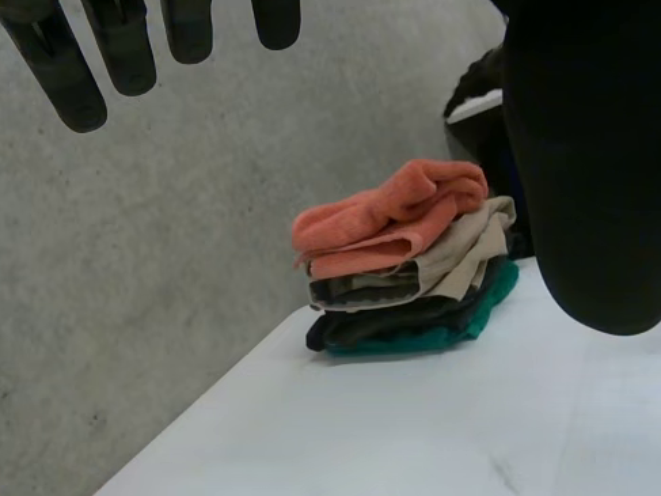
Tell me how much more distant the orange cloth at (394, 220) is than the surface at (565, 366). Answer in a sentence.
Relative to the surface at (565, 366), the orange cloth at (394, 220) is further back by 9.7 centimetres.

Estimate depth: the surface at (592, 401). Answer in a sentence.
Looking through the camera, the surface at (592, 401) is about 43.8 centimetres away.

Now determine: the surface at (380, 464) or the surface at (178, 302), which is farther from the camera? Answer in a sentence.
Of the surface at (380, 464) and the surface at (178, 302), the camera is farther from the surface at (178, 302).

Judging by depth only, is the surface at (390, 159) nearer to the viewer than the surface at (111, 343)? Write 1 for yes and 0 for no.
0

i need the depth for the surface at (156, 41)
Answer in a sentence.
The camera is separated from the surface at (156, 41) by 87.4 centimetres.

